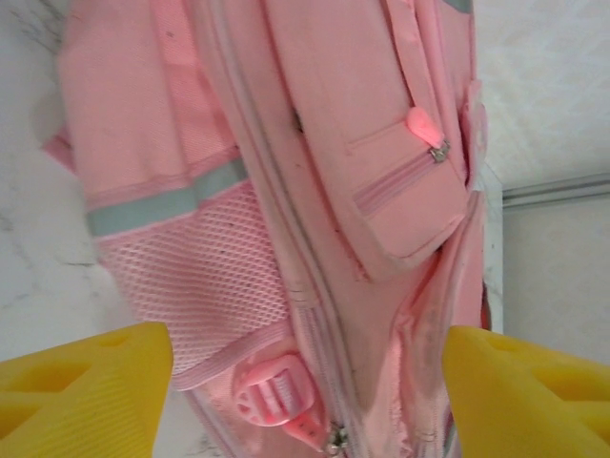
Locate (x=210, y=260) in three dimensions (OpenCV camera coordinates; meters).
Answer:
(-0.041, 0.014, 0.165)

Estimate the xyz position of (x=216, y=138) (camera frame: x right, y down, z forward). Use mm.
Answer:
(-37, -38, 160)

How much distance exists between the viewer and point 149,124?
142 millimetres

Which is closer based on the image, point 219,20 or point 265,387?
point 219,20

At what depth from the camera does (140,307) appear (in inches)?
5.82

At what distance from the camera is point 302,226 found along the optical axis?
0.15 meters

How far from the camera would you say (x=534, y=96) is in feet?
1.64

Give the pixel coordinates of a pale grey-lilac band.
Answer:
[158, 208]

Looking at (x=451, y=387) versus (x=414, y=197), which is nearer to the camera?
(x=451, y=387)

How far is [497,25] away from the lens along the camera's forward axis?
0.41m

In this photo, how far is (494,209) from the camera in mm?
675

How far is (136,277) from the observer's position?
0.14 m

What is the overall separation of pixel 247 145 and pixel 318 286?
6.4cm

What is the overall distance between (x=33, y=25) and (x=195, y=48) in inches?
4.02

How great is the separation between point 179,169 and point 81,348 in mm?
88

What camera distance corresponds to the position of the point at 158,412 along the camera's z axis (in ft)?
0.29

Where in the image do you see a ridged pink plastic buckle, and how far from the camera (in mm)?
(274, 395), 186 mm

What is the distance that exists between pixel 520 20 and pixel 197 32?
0.41m
